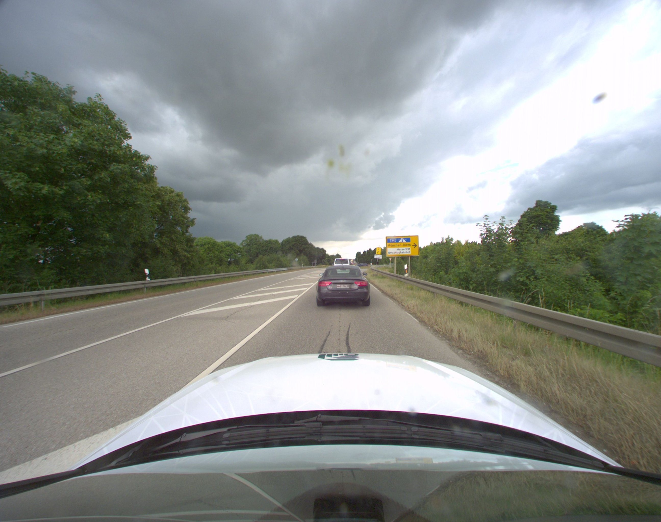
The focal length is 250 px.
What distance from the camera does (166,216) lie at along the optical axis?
2246 centimetres

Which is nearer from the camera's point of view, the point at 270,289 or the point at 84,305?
the point at 84,305

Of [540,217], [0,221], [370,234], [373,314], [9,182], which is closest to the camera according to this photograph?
[373,314]

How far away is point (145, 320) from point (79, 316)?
238 centimetres

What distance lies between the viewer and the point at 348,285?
7.59 metres

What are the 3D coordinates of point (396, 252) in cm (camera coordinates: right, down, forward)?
(456, -49, 1834)

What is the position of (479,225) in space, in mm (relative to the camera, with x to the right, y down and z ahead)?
(5445, -1285, 9353)

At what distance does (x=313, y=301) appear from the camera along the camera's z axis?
9647 mm

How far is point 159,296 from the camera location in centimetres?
1176

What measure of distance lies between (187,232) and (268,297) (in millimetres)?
16243

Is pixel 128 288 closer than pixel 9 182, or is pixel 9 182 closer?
pixel 9 182

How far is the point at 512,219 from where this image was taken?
7.91 m

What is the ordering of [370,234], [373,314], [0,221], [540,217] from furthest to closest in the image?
1. [540,217]
2. [370,234]
3. [0,221]
4. [373,314]

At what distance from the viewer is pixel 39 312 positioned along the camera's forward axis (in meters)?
7.47

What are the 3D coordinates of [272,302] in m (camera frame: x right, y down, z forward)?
(-2.32, 1.61, 9.25)

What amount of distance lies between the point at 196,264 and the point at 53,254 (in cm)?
1210

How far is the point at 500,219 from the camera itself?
9298 millimetres

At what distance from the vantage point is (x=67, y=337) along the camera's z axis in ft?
16.9

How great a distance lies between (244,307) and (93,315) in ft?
14.2

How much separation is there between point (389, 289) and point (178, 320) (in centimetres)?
834

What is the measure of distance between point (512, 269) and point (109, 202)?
1548cm

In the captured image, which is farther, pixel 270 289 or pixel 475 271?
pixel 270 289

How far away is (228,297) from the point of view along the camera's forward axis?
1102cm
